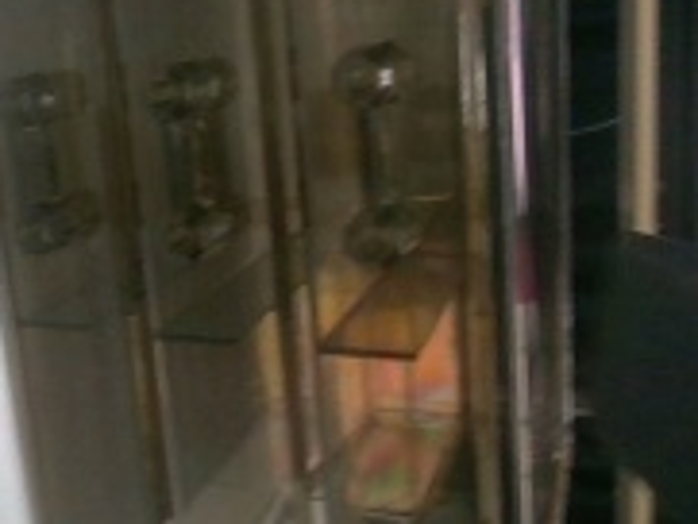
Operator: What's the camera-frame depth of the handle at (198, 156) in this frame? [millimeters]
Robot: 151 millimeters
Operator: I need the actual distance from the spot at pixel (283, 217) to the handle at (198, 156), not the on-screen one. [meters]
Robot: 0.019 meters
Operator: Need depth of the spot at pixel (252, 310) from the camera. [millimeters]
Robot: 157 millimeters
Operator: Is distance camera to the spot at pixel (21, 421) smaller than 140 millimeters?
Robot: no
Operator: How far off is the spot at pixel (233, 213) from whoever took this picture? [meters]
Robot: 0.153 meters
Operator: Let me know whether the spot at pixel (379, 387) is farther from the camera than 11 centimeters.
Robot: yes
